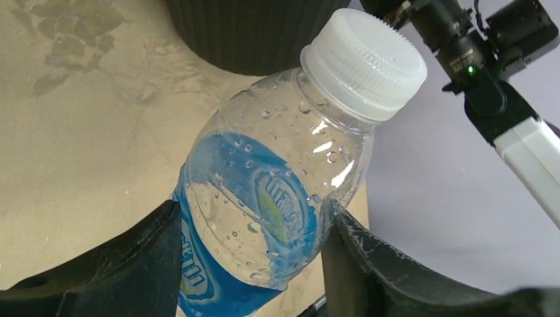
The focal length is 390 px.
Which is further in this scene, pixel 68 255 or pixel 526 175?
pixel 526 175

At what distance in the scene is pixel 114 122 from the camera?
14.81 inches

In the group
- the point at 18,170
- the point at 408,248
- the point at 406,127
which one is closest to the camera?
the point at 18,170

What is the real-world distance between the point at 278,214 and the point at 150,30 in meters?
0.357

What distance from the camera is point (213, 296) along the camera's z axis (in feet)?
0.425

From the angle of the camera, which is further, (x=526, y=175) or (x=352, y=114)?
(x=526, y=175)

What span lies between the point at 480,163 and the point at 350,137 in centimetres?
67.3

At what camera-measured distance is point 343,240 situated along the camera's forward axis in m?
0.100

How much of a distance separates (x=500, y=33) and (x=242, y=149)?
0.427 metres

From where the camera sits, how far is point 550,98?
0.610 m

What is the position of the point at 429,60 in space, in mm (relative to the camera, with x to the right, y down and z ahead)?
(272, -178, 701)

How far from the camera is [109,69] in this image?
37.0 centimetres

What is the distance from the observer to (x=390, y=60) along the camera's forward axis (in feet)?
0.324

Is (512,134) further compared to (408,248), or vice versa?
(408,248)

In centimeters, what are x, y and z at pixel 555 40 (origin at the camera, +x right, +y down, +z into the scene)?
(30.3, -12.9, 42.1)

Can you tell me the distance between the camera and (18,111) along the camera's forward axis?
311 mm

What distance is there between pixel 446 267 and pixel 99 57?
2.354ft

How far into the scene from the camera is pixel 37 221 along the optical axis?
0.325 meters

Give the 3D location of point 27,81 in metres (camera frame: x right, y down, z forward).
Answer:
(-0.211, -0.064, 0.315)

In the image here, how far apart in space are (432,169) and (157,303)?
732mm

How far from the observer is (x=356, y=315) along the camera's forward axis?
0.076 meters

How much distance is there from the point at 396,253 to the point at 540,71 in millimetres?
666

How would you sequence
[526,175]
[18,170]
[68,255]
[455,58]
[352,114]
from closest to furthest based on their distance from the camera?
[352,114]
[18,170]
[68,255]
[526,175]
[455,58]
